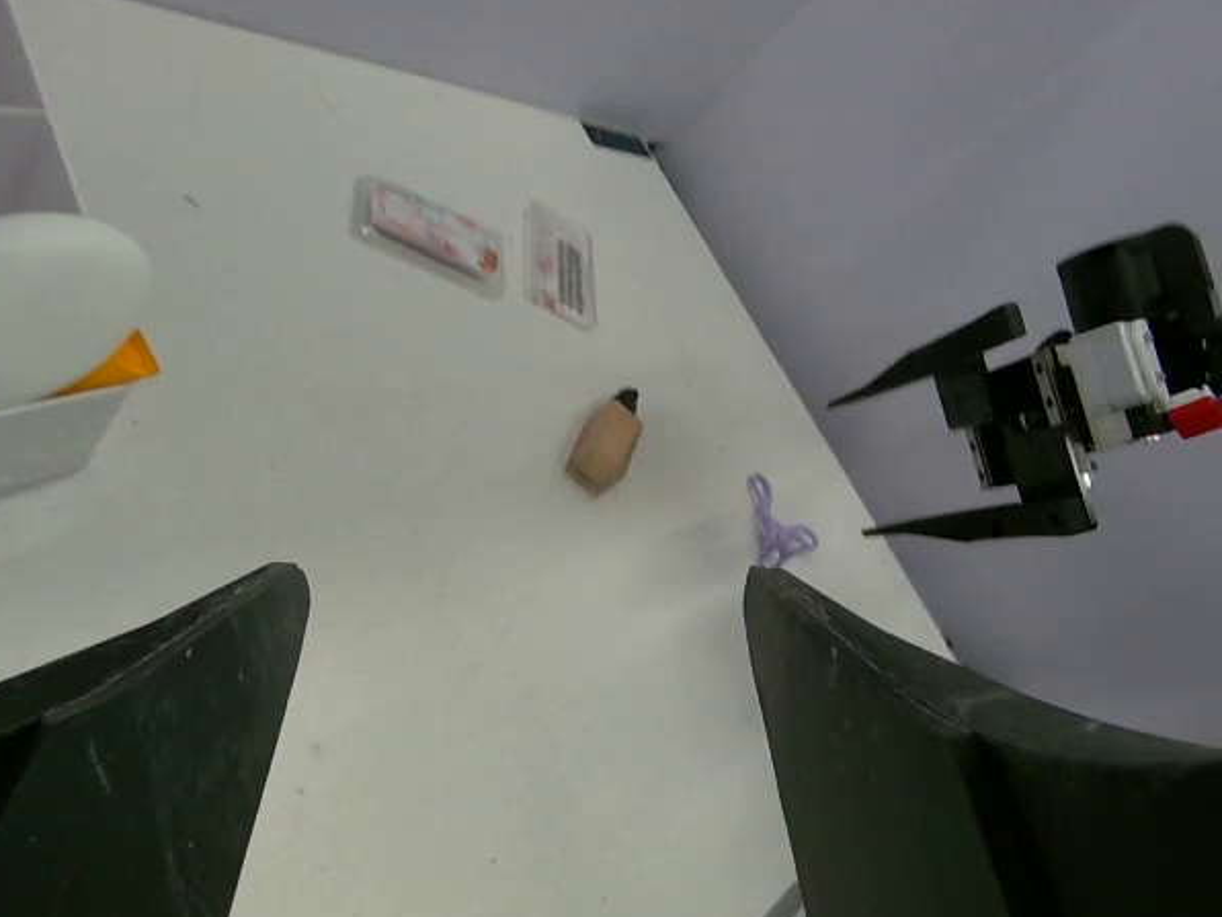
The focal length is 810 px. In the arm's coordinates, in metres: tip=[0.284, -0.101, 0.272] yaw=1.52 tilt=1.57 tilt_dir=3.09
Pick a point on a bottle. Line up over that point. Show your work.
Bottle: at (603, 446)
Spot straight below the gripper: (151, 871)
Error right in the picture ≈ 0.201 m
Error up in the picture ≈ 0.301 m
Picture right, in the arm's axes = (cos(yaw), sin(yaw)) = (cos(1.52), sin(1.52)) = (0.051, 0.999)
Picture up, in the arm's axes = (-sin(yaw), cos(yaw)) = (-0.999, 0.051)
Move = error right * picture right + error up * picture up = 0.201 * (0.051, 0.999) + 0.301 * (-0.999, 0.051) = (-0.290, 0.216) m
Goal = tip + move = (0.284, -0.101) + (-0.290, 0.216) = (-0.006, 0.115) m
Length of the move = sqrt((-0.290)^2 + 0.216^2) = 0.362 m
Lined up before the move (within 0.02 m)? 0.362 >= 0.02, so no
